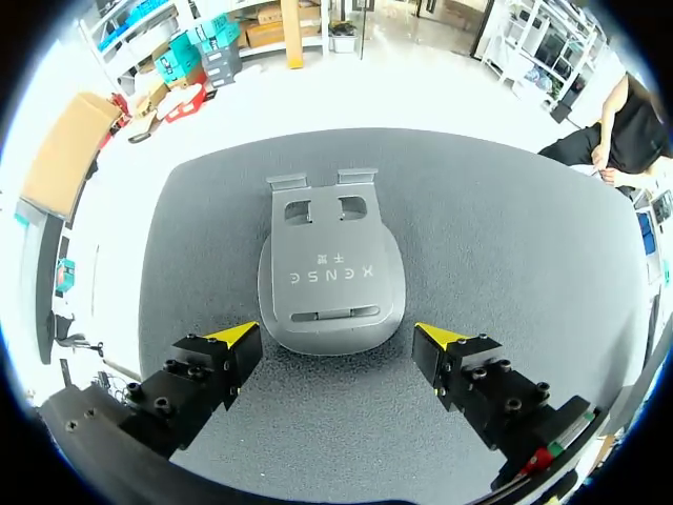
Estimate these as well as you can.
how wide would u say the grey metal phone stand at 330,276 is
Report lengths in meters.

0.083 m

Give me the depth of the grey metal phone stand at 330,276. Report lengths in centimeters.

10.4 cm

